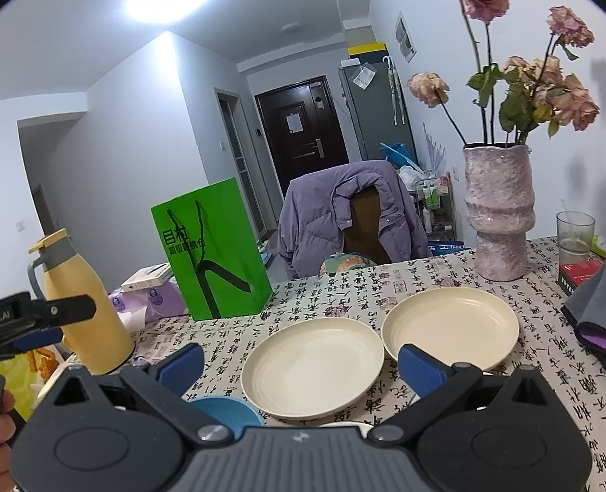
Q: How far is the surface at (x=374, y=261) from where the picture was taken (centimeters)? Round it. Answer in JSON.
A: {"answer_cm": 119}
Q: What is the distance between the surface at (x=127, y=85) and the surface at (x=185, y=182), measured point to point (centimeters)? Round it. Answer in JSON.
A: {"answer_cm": 139}
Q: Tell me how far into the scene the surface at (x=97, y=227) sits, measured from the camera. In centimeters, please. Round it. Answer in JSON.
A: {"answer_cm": 314}
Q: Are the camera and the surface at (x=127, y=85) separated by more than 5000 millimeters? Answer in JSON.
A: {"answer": false}
